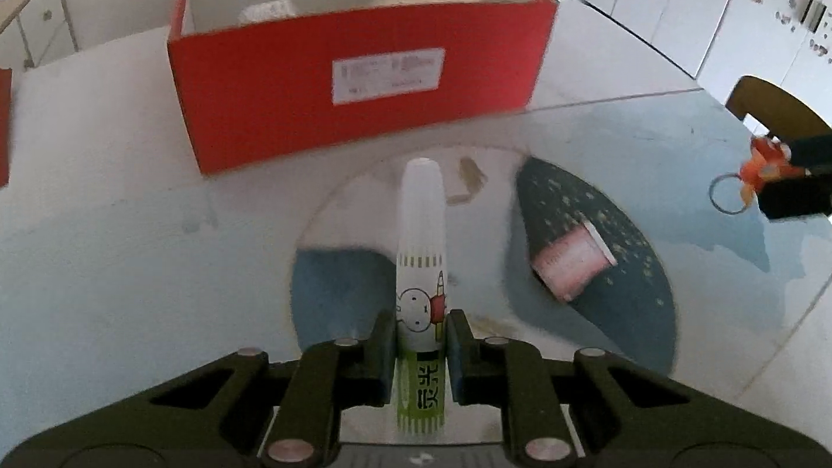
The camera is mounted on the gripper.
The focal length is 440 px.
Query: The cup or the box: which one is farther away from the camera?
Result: box
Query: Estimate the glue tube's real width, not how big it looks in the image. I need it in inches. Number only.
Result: 0.6
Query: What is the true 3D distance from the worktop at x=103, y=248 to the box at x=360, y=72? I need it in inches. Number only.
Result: 8.3
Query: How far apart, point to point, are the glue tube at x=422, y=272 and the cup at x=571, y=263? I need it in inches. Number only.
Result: 5.2
